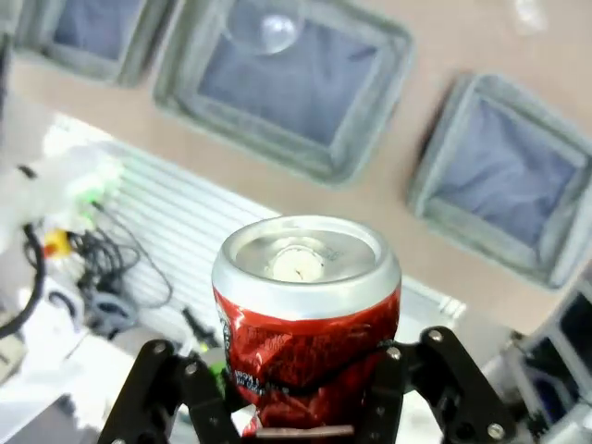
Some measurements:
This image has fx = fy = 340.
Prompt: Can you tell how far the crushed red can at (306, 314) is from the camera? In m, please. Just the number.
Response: 0.096

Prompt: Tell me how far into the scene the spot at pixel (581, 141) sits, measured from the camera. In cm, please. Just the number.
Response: 32.8

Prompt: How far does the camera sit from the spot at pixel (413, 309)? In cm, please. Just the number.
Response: 68.4

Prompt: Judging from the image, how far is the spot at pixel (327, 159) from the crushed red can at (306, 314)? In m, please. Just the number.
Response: 0.385

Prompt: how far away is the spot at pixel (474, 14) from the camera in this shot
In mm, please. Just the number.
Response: 357

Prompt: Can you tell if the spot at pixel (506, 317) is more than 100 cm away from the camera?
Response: no

